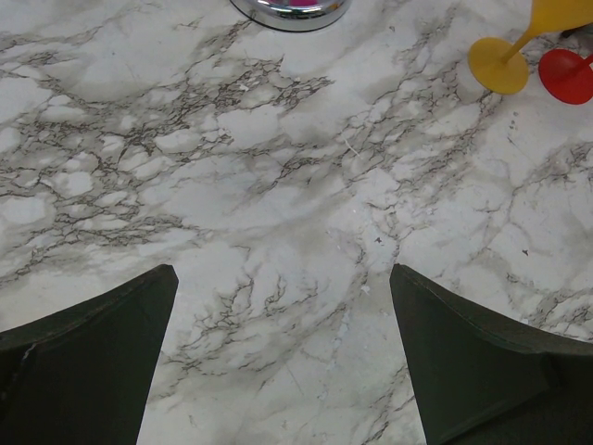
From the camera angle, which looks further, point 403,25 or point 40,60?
point 403,25

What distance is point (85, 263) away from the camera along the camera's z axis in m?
0.290

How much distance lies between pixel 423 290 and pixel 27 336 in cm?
10.3

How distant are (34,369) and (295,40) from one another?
1.250 ft

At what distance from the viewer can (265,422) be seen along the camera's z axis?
0.283m

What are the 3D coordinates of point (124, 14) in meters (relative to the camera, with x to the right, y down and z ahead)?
(-0.172, -0.209, 0.353)

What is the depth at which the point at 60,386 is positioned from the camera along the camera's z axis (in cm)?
7.7

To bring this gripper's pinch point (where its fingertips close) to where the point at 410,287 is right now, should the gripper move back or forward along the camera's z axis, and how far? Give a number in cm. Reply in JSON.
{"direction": "back", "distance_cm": 2.5}

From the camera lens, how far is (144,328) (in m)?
0.118

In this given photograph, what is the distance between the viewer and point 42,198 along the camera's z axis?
11.71 inches

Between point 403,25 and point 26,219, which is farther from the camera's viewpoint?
point 403,25

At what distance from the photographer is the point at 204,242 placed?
310 millimetres

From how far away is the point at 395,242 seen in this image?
0.338 metres

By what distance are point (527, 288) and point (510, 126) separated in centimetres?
17.6

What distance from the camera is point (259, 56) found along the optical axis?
14.38 inches

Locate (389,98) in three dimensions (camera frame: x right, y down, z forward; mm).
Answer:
(94, -134, 378)

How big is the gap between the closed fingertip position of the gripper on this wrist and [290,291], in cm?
16.6

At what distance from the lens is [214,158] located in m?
0.330

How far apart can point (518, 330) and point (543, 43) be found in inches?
19.53

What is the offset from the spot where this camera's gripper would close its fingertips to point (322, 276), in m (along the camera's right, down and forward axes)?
(0.027, 0.025, 0.170)

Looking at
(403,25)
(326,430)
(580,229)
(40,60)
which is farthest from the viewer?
(403,25)

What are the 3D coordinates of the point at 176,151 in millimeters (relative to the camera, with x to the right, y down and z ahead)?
(-111, -68, 326)

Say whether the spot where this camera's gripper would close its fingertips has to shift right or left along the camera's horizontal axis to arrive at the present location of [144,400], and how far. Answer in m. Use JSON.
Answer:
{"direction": "left", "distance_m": 0.044}

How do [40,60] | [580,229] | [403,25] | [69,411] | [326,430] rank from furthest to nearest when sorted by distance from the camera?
[403,25] → [580,229] → [40,60] → [326,430] → [69,411]

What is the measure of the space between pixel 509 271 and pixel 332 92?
9.77 inches

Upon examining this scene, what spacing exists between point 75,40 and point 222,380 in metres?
0.337

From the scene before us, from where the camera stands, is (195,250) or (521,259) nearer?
(195,250)
